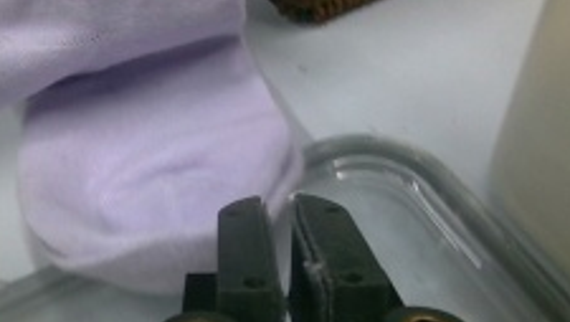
The distance from the camera to the spot at pixel (x=464, y=275) is 5.8 in.
Taking the spot at pixel (x=254, y=297) as the reference, the spot at pixel (x=528, y=244) is farther away by 3.1 in.
Measured from the camera, the spot at pixel (x=62, y=287) is 5.7 in away.
distance from the spot at pixel (x=528, y=244) to the spot at pixel (x=171, y=105) is roughly 4.1 in
The scene depth at the spot at pixel (x=171, y=105) is 6.3 in.
Taking depth into account, the spot at pixel (x=464, y=275) and the spot at pixel (x=140, y=46) are 4.4 in apart.
Relative to the camera, the spot at pixel (x=442, y=211) sits at a depth of 6.2 in.
Taking depth into account, the spot at pixel (x=62, y=287) and the spot at pixel (x=254, y=297) are 3.8 in apart.
